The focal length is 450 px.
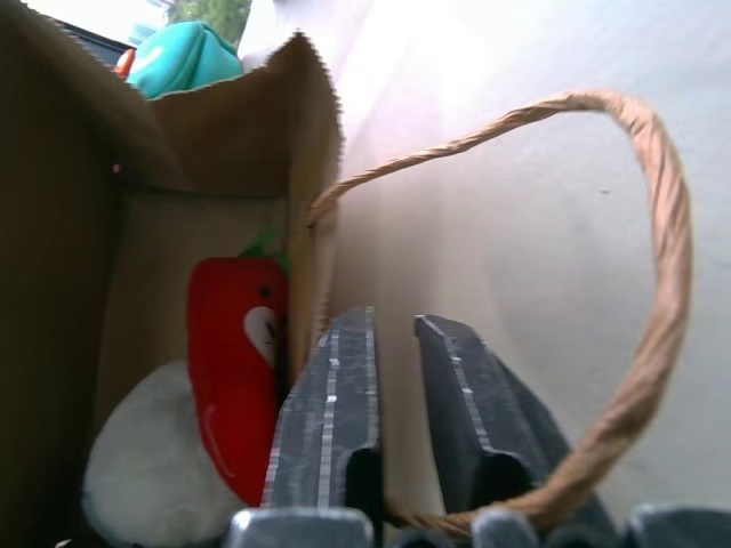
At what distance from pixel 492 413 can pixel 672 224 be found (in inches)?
1.48

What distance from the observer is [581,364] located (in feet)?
0.327

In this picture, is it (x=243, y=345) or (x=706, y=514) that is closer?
(x=706, y=514)

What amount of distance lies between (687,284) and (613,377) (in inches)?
1.51

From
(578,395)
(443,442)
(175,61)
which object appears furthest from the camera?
(175,61)

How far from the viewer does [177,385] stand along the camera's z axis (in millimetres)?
175

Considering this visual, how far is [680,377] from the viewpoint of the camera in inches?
3.33

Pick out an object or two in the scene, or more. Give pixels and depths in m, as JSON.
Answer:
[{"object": "grey plush toy", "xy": [147, 468], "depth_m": 0.159}]

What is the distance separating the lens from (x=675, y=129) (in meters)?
0.093

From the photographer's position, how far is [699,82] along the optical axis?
9.0 cm

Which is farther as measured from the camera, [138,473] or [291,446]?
[138,473]

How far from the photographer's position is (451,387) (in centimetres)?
7.1

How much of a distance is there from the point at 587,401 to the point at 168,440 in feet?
0.461

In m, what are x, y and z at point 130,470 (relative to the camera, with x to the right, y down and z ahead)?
(-0.082, 0.070, 0.159)

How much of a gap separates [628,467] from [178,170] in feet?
0.694

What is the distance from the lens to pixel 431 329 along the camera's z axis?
89 mm

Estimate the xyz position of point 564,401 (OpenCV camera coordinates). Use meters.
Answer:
(0.046, 0.029, 0.102)

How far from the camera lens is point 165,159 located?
0.210m
